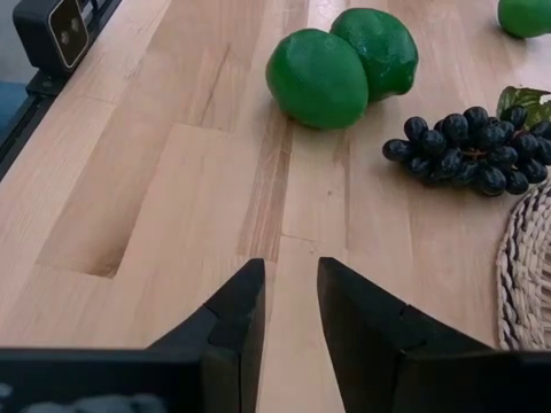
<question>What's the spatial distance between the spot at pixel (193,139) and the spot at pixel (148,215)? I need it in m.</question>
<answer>0.072</answer>
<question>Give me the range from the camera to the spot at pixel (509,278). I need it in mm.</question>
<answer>259</answer>
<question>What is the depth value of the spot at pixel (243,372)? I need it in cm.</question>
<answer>6.3</answer>
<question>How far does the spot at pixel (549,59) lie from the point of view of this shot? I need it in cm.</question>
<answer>44.4</answer>
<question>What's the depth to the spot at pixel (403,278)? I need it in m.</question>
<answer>0.249</answer>
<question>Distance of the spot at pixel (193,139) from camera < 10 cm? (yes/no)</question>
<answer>No</answer>
